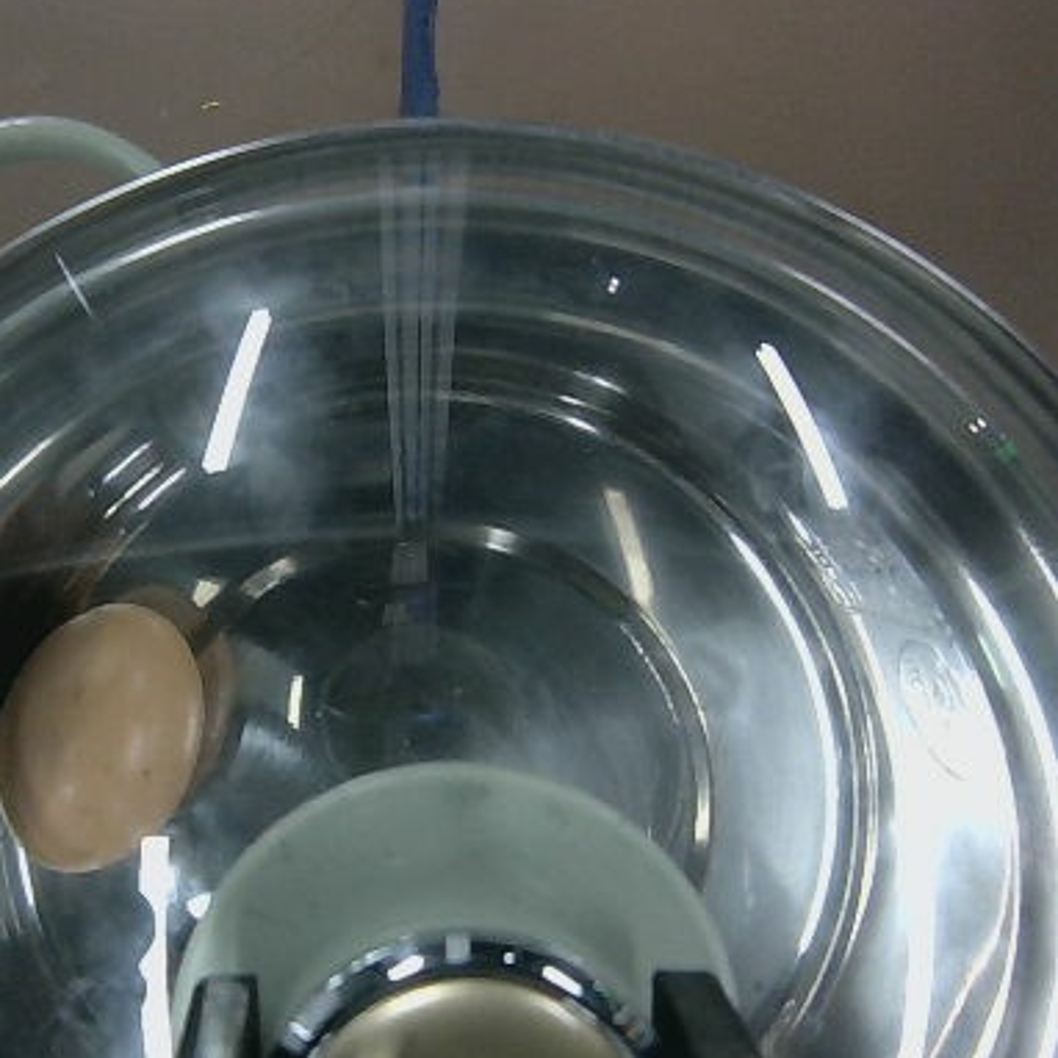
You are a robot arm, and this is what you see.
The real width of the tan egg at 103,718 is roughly 4.2 centimetres.
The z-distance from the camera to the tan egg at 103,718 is 26.4 centimetres.
